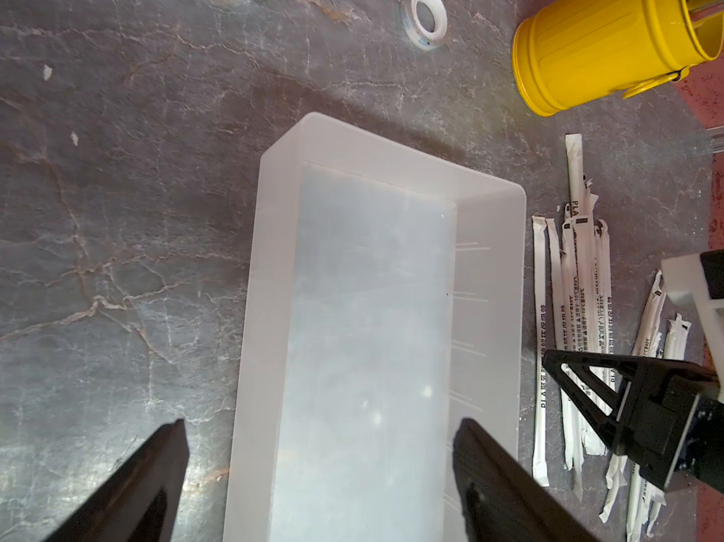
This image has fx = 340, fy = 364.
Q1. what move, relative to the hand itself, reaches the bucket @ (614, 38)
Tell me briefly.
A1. Estimate: 23.2cm right, 10.5cm up and 24.1cm forward.

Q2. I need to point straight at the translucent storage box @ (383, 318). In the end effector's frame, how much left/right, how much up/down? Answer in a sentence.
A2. It's 4.6cm right and 6.1cm down.

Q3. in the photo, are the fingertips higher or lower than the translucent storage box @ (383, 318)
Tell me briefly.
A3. In the photo, the fingertips appear lower than the translucent storage box @ (383, 318).

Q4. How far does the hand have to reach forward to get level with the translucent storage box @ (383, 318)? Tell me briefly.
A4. 12.7cm from the fingertips.

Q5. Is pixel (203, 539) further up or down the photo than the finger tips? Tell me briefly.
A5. Pixel (203, 539) is further down in the photo.

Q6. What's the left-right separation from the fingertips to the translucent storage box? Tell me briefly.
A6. 4.6cm right, roughly.

